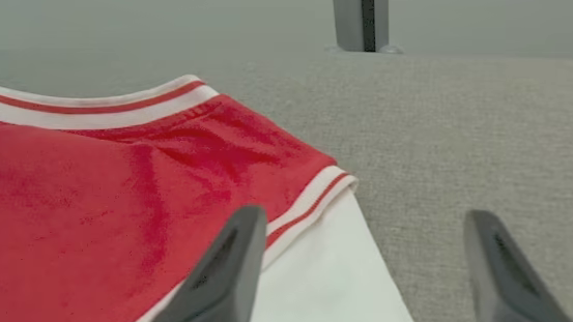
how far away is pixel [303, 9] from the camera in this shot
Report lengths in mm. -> around 680 mm
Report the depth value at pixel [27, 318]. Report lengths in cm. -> around 17.6 cm
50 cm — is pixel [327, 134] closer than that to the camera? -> yes
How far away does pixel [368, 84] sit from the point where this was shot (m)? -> around 0.323 m
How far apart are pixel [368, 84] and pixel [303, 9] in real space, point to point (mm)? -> around 387 mm
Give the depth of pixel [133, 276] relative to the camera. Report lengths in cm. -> around 19.0 cm
